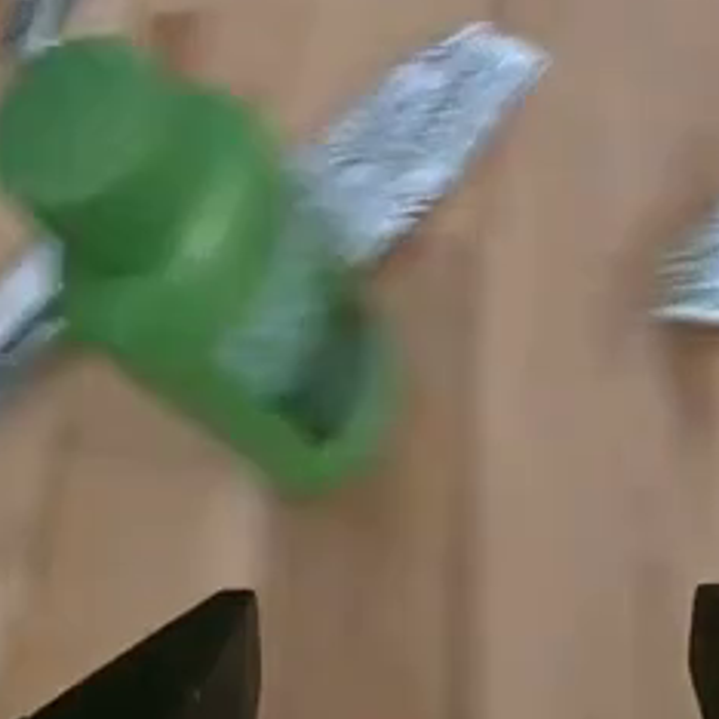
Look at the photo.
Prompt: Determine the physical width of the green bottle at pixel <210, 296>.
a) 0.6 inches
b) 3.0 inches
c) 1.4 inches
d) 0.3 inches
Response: c

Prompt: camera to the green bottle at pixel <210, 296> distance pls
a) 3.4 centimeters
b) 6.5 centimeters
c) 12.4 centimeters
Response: c

